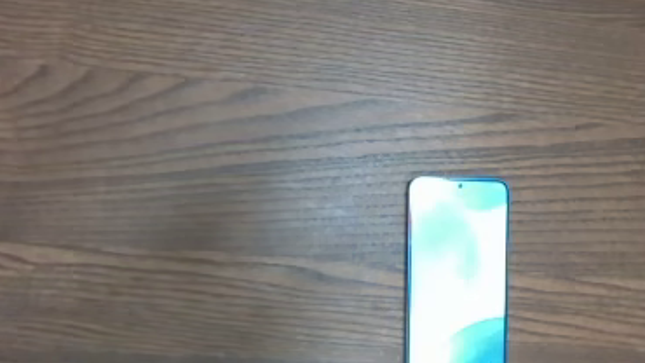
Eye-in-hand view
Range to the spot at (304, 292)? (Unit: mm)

403

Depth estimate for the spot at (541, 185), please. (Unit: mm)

425

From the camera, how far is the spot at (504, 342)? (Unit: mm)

405

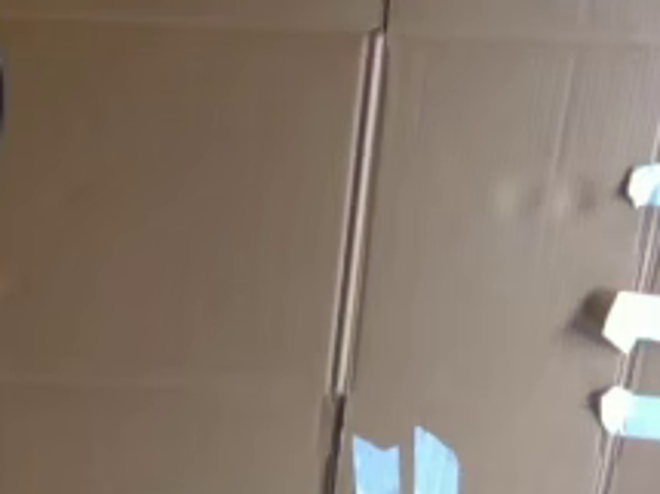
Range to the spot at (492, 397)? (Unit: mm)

1127

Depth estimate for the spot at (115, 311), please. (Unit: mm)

1027

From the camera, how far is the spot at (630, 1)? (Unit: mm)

1037

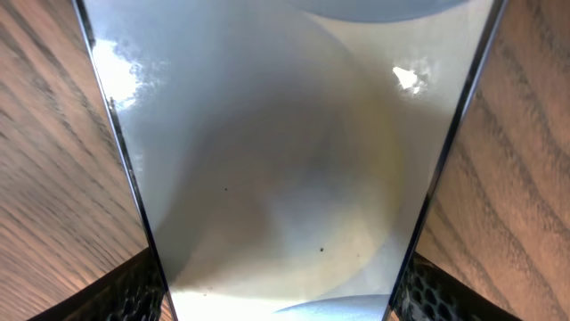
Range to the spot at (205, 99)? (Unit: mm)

63

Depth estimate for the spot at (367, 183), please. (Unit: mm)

73

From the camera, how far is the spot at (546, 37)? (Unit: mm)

61

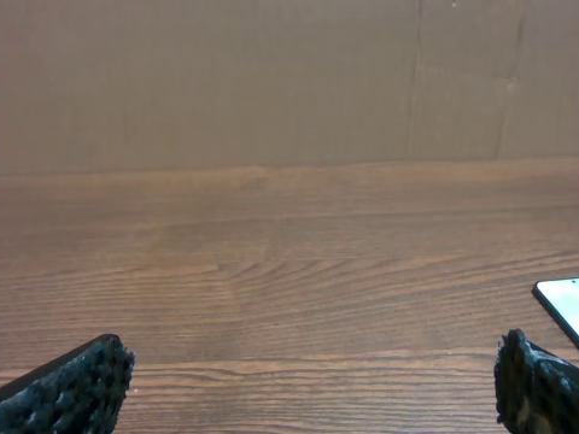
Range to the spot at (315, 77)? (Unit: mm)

565

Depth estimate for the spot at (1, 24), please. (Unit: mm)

557

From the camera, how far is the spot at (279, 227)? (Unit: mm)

466

